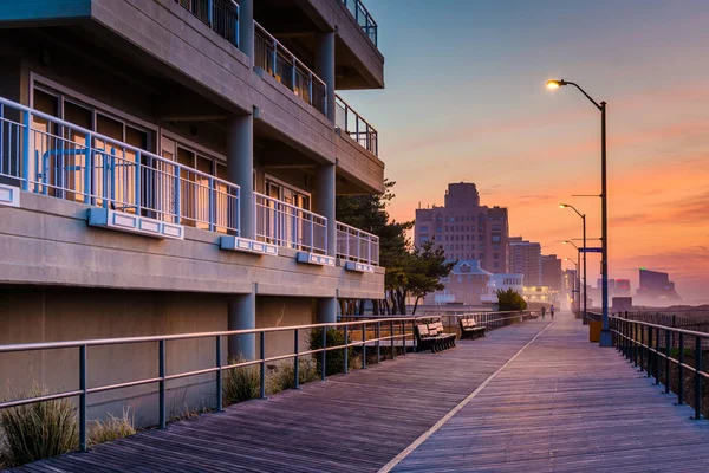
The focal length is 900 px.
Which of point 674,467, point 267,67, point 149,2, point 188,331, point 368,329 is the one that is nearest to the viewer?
point 674,467

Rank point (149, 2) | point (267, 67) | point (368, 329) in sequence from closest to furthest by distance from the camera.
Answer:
point (149, 2), point (267, 67), point (368, 329)

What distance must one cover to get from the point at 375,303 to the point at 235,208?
42.5 m

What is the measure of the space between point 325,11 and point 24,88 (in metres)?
13.3

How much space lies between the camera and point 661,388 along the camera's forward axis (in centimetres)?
1645

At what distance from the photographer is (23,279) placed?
1183cm

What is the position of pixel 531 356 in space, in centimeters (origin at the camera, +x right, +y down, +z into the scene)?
(537, 365, 2725)

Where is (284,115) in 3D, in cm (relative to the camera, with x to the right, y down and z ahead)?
(-181, -313, 2314)

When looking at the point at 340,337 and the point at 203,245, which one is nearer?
the point at 203,245

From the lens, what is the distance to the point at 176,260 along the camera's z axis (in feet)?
54.2

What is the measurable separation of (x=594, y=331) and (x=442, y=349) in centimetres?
1056

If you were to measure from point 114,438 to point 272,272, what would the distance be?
11.9 meters

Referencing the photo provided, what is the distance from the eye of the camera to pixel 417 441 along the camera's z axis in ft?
34.7

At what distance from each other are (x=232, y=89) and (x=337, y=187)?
1622 cm

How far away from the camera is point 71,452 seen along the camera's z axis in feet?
30.8

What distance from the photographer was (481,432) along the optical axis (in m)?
11.4

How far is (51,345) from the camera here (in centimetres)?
886

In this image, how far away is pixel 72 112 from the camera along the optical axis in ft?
56.1

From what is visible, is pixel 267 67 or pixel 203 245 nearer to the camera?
pixel 203 245

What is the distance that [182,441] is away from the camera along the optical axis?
1027 cm

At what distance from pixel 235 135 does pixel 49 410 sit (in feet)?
38.8

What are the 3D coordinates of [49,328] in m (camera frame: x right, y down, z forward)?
(-5.01, 1.50, 14.71)
